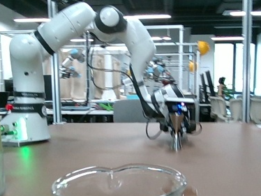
(1) Roughly how far is the spot at x=45, y=191 from the spot at x=35, y=135 in the actual scene?
Solution: That's roughly 53.1 cm.
(2) Distance of the spot at x=35, y=135 from the lens?
Solution: The spot at x=35, y=135 sits about 102.8 cm away.
(3) Is the spot at x=138, y=70 more remote from the camera than the spot at x=45, y=191?
Solution: Yep
(4) Relative to the camera, is the spot at x=128, y=186 farther off than the spot at x=233, y=138?
Solution: Nope
(5) What's the spatial distance between the spot at x=247, y=40 and the spot at x=138, y=70?
Solution: Around 80.9 cm, point to point.
(6) Length of the straight line joining the spot at x=240, y=187 and the spot at x=128, y=186?
Solution: Roughly 46.9 cm.
